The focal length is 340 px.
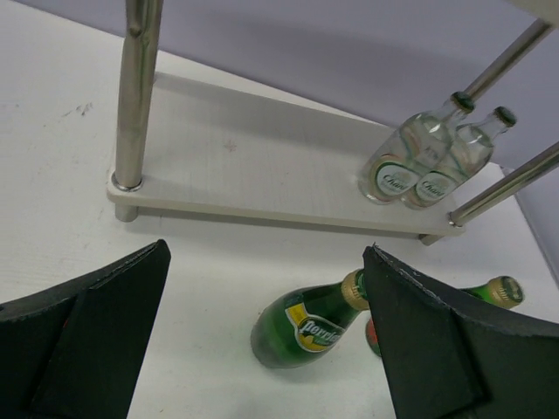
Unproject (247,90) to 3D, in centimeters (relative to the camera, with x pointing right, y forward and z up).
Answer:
(-5.4, 59.8, 21.3)

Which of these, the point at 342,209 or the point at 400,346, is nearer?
the point at 400,346

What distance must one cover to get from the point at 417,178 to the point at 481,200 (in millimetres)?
123

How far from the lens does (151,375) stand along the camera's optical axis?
1.059 ft

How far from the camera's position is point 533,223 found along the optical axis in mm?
780

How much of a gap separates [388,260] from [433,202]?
1.300 ft

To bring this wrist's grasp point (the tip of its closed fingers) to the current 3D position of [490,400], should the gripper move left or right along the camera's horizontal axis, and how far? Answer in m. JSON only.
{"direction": "right", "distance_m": 0.046}

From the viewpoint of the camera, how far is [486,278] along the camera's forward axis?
1.906 feet

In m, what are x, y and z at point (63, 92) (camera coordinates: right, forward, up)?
(-0.285, 0.448, 0.159)

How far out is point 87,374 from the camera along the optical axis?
0.089m

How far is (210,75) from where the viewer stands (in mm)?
581

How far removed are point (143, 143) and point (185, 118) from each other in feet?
0.425

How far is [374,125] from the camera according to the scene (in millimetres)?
568

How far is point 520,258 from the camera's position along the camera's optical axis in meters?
0.648

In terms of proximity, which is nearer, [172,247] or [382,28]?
[172,247]

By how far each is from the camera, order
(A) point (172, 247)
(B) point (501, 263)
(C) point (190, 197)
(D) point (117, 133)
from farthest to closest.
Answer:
(B) point (501, 263), (A) point (172, 247), (C) point (190, 197), (D) point (117, 133)

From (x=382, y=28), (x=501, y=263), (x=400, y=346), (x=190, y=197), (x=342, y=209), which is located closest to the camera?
(x=400, y=346)

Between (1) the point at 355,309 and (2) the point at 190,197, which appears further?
(2) the point at 190,197

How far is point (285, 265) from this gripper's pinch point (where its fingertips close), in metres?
0.297

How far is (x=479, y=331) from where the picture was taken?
0.063 meters

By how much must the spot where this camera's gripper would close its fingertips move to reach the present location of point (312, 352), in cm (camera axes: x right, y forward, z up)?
(3.5, 14.4, -10.3)

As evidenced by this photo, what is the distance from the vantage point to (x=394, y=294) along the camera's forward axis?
0.360 ft

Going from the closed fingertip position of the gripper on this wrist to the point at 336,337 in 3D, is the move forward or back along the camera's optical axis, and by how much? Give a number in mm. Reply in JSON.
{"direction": "forward", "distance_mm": 132}

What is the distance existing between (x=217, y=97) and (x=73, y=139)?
0.615ft

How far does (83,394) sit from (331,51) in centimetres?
59.7

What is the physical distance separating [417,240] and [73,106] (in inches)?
21.46

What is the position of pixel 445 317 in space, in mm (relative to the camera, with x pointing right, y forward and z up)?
(37, 76, -24)
